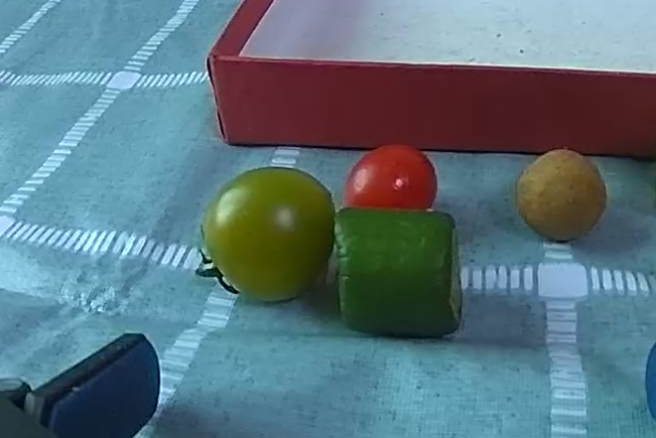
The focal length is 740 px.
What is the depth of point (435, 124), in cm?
24.3
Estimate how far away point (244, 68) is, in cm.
23.8
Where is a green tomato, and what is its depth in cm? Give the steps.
Pixel: (273, 219)
Edges: (268, 167), (268, 301)
Size in pixels = 301 - 167 = 134 px
Actual size: about 3.5 cm
Distance = focal length * actual size / size in pixels = 740 * 3.5 / 134 = 19.3 cm
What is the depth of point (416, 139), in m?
0.248
